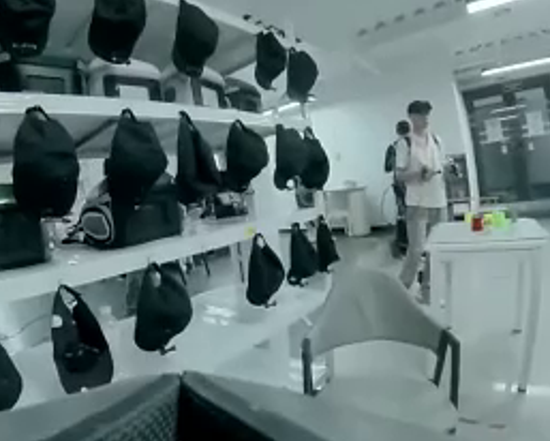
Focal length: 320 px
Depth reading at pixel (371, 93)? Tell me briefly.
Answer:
Close to 15.0 feet.
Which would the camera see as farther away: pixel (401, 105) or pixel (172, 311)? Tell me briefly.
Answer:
Pixel (401, 105) is the farther one.
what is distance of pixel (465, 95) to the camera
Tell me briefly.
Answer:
The depth is 16.0 feet.
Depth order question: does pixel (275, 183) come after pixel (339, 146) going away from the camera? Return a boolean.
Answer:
false
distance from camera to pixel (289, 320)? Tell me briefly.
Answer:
Roughly 4.5 feet.
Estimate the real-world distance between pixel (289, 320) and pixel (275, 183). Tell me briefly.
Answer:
Somewhere around 1.9 feet.
